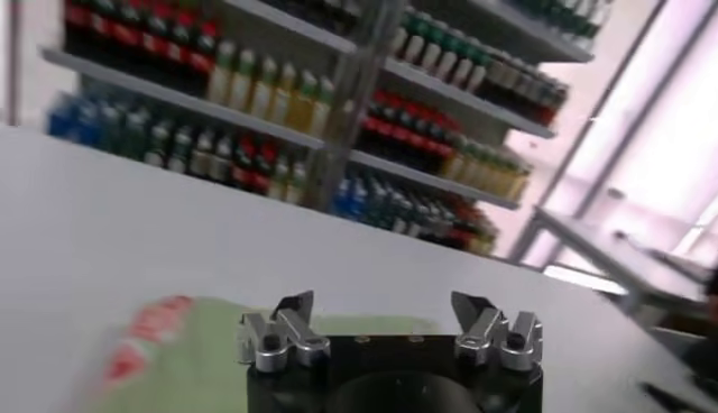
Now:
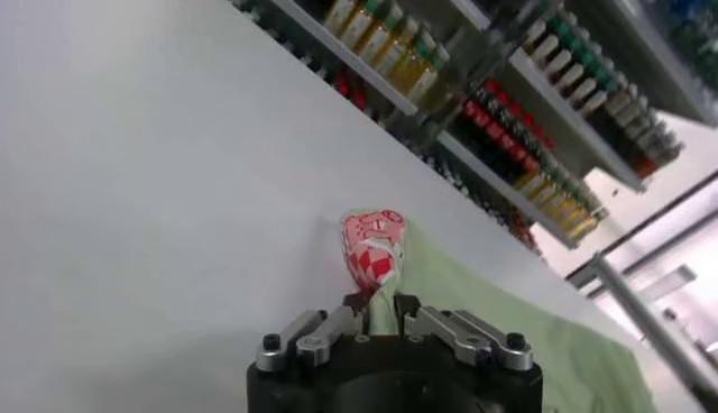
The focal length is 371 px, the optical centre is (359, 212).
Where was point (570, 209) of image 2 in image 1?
[498, 175]
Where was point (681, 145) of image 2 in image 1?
[565, 85]
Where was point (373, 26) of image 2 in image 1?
[253, 85]
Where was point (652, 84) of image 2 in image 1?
[521, 44]
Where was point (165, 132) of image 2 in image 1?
out of view
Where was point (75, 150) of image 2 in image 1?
out of view
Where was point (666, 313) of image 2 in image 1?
[617, 234]
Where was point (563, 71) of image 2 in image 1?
[438, 62]
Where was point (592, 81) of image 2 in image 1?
[467, 60]
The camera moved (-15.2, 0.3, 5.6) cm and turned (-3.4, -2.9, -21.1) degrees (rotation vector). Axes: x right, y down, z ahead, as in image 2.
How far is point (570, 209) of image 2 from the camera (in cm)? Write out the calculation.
Match in image 1: (498, 175)
Lens distortion: small
With the camera's turn undone = (498, 175) rotated by (3.4, 2.9, 21.1) degrees = (528, 210)
Shift in x = 528 - 570 = -42 px
Pixels from centre = 528 - 359 = 169 px
Depth = (focal length · move right - pixels from centre · move ahead) / shift = (371 · (-15.2) - 169 · 5.6) / (-42) = (-5639.2 - 946.4) / (-42) = -6585.6 / (-42) = 156.8 cm
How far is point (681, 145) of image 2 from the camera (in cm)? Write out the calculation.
Match in image 1: (565, 85)
Lens distortion: small
With the camera's turn undone = (565, 85) rotated by (3.4, 2.9, 21.1) degrees = (632, 147)
Shift in x = 632 - 681 = -49 px
Pixels from centre = 632 - 359 = 273 px
Depth = (focal length · move right - pixels from centre · move ahead) / shift = (371 · (-15.2) - 273 · 5.6) / (-49) = (-5639.2 - 1528.8) / (-49) = -7168 / (-49) = 146.3 cm
